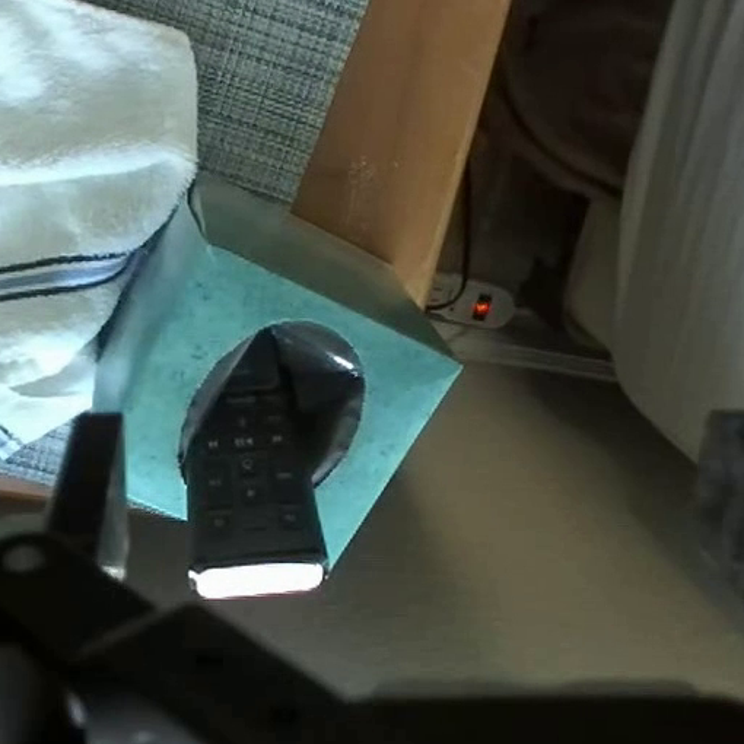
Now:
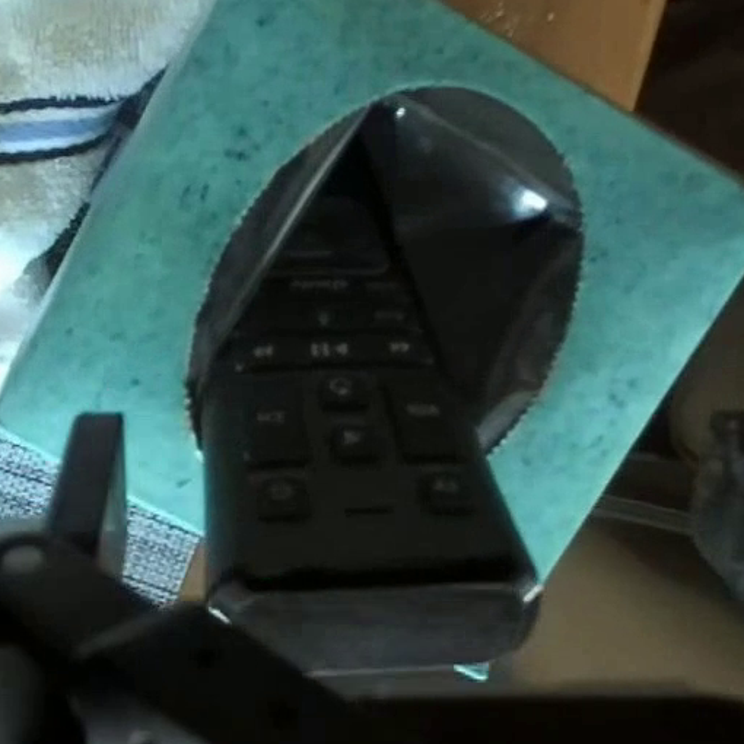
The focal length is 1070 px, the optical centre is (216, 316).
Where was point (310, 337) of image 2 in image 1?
[235, 435]
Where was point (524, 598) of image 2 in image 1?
[320, 567]
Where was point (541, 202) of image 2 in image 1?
[347, 364]
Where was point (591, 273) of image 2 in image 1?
[369, 398]
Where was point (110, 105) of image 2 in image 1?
[127, 255]
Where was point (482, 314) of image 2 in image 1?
[321, 412]
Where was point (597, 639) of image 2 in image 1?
[490, 481]
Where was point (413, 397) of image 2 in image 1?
[281, 468]
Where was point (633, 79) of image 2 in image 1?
[449, 196]
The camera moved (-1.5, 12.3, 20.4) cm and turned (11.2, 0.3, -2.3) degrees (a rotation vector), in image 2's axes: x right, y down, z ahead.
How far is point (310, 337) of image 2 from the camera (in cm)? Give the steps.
In image 1: (235, 435)
Lens distortion: small
With the camera's turn undone = (235, 435) rotated by (-11.2, -0.3, 2.3) degrees = (221, 655)
Shift in y = 655 - 337 = 318 px
Pixels from centre = 655 - 316 = 339 px
Depth = (focal length * move down - pixels from centre * move ahead) / shift = (1070 * 12.3 - 339 * 20.4) / 318 = (13161 - 6915.6) / 318 = 6245.4 / 318 = 19.6 cm
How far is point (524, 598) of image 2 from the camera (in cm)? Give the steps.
In image 1: (320, 567)
Lens distortion: small
With the camera's turn undone = (320, 567) rotated by (-11.2, -0.3, 2.3) degrees = (306, 805)
Shift in x = 306 - 524 = -218 px
Pixels from centre = 306 - 216 = 90 px
Depth = (focal length * move right - pixels from centre * move ahead) / shift = (1070 * (-1.5) - 90 * 20.4) / (-218) = (-1605 - 1836) / (-218) = -3441 / (-218) = 15.8 cm
